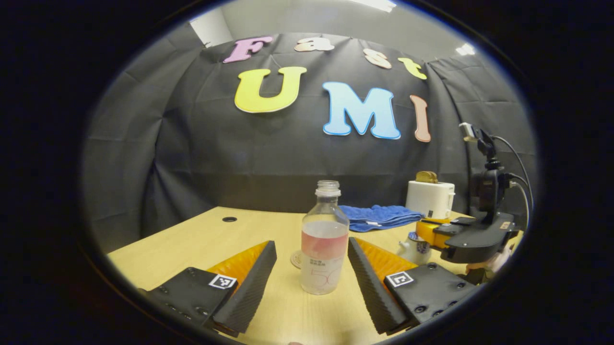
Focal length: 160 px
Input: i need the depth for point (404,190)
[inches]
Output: approx. 25.8 in
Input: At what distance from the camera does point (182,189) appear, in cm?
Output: approx. 63.0 cm
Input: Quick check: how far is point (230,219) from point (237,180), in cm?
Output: approx. 20.3 cm
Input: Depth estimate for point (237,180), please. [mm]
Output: approx. 639 mm
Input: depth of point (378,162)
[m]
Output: approx. 0.649 m
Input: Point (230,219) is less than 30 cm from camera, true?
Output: nope
